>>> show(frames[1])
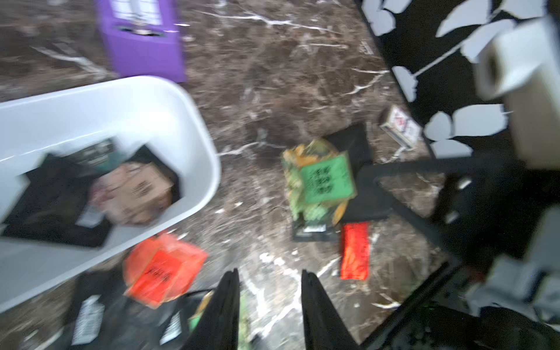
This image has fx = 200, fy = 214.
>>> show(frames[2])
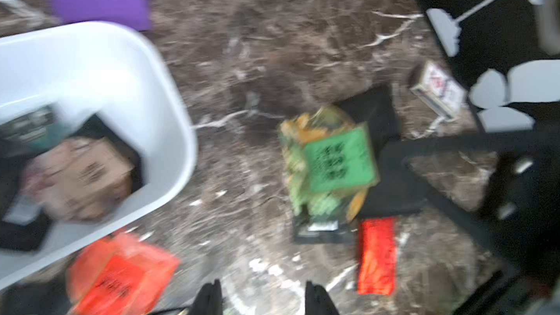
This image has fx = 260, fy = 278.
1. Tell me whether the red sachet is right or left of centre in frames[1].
left
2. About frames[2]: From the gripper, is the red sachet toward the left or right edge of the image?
left
